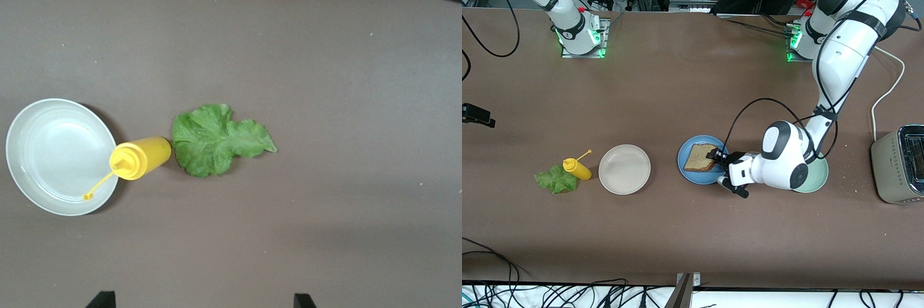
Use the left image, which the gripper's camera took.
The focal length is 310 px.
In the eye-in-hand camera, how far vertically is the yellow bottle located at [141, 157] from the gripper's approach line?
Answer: up: 7.4 cm
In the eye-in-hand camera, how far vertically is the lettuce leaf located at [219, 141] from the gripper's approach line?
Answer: up: 9.9 cm
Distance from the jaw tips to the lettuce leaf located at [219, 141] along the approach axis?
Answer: approx. 34.4 cm
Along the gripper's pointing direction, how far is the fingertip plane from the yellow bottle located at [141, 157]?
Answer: approx. 22.9 cm
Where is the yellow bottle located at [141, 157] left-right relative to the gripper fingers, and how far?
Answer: left: 9.6 cm
